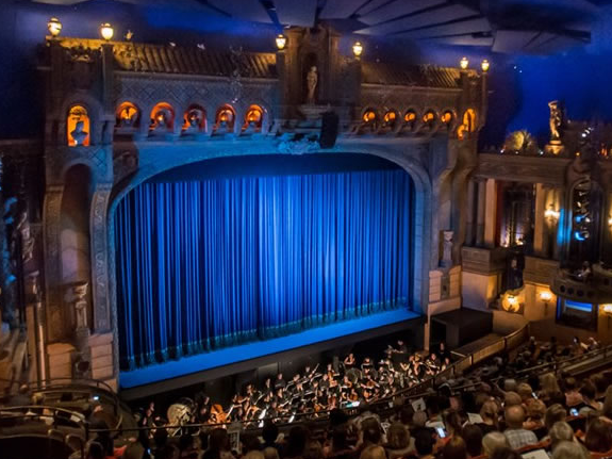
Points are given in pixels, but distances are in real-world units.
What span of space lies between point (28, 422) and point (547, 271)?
15.8 m

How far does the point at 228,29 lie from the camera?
18119 mm

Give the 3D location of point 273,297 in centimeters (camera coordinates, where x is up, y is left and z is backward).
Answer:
(-195, 91, -2080)

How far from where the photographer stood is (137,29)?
16855 mm

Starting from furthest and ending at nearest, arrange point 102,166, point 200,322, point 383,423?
point 200,322, point 102,166, point 383,423

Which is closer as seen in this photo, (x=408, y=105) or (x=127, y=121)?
(x=127, y=121)

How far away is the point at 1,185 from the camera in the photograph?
14678 millimetres

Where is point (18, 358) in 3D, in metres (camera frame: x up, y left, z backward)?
(-2.34, 5.19, -13.74)

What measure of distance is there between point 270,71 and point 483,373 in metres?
9.05

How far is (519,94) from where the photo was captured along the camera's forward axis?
23798 mm

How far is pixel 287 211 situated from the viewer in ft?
68.5

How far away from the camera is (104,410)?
11.8 metres

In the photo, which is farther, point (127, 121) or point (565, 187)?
point (565, 187)

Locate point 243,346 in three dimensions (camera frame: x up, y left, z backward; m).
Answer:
(-3.24, 1.70, -20.15)

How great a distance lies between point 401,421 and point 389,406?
3.54 metres

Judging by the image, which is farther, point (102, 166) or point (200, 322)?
point (200, 322)

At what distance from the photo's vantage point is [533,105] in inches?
929

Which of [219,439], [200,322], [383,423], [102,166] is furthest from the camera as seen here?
[200,322]

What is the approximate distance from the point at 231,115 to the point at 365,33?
5.22 m

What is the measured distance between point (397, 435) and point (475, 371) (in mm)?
9230

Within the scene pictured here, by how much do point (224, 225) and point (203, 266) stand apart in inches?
49.2

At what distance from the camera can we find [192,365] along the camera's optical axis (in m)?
18.7

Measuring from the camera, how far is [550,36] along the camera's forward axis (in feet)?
65.2
